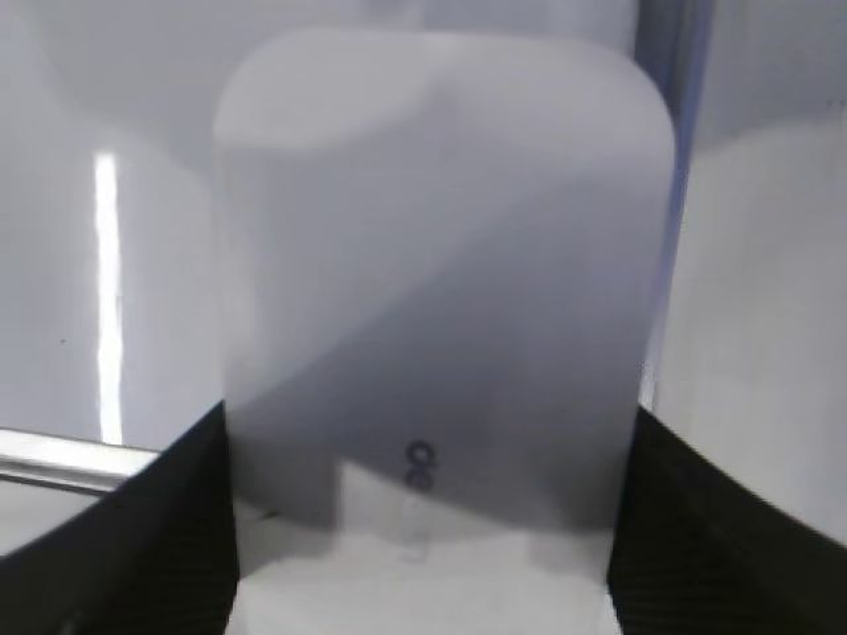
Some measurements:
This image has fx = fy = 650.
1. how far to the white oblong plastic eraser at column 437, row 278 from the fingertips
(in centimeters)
Roughly 4.3 cm.
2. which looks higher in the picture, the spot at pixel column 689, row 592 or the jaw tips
The jaw tips.
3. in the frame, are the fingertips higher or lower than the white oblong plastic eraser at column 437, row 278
Lower.
